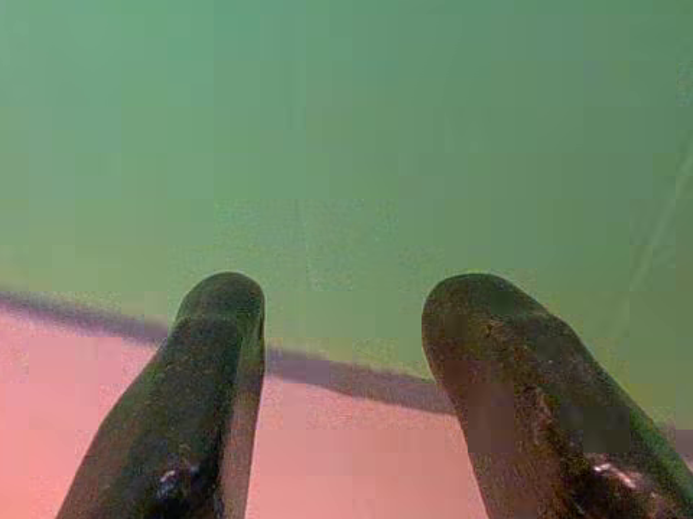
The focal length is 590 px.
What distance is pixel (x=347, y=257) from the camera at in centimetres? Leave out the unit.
23.0
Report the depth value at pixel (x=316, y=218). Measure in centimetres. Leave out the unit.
22.3
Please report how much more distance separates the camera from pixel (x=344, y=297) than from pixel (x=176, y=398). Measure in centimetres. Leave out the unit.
18.1
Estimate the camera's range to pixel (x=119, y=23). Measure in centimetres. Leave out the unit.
19.5
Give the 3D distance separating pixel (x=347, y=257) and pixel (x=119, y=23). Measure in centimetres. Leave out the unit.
11.7
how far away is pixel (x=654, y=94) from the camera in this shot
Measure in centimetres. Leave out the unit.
17.3
